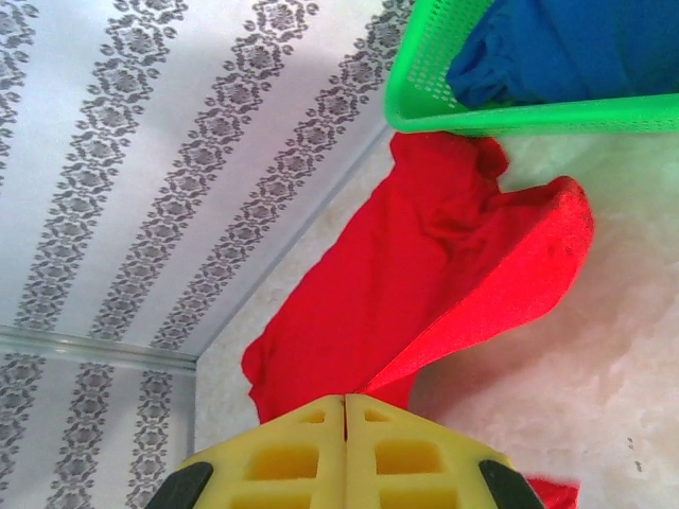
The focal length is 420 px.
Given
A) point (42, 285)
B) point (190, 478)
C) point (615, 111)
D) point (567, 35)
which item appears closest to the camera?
point (190, 478)

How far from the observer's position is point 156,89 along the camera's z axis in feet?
1.830

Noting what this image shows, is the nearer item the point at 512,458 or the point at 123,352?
the point at 512,458

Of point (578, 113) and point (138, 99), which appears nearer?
point (578, 113)

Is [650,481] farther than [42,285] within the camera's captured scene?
No

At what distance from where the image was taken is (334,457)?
0.213 feet

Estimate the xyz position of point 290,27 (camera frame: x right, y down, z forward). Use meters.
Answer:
(-0.063, -0.297, 0.530)

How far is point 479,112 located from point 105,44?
457 millimetres

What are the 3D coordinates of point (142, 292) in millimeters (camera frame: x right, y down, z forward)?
(-404, 68, 852)

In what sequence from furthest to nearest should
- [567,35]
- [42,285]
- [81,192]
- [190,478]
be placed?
[42,285], [81,192], [567,35], [190,478]

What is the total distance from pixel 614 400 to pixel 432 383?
17.0cm

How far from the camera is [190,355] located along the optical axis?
104.8 cm

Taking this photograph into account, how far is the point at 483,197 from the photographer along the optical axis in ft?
1.324

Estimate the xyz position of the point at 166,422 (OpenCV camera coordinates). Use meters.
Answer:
(-0.397, 0.374, 0.946)

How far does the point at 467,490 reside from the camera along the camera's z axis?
5.6 centimetres

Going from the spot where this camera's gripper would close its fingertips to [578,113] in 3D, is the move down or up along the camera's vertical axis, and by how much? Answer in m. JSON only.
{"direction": "up", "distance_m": 0.132}

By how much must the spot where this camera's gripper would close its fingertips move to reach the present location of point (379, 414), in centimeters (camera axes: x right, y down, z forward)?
(0.7, -0.5, -1.3)

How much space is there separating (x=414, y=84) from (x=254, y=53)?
223 mm

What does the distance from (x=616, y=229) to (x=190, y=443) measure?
3.015 feet

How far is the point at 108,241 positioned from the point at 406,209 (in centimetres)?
54.5

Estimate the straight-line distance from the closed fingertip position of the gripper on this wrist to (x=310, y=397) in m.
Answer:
0.520

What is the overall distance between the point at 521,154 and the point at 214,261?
1.964 feet

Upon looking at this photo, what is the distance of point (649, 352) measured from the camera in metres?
0.288

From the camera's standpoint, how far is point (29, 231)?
27.13 inches

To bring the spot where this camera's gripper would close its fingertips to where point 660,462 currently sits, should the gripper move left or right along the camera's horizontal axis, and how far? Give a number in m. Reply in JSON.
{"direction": "right", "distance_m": 0.207}

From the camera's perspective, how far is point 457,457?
6.4cm

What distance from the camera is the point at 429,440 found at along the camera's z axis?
0.228 feet
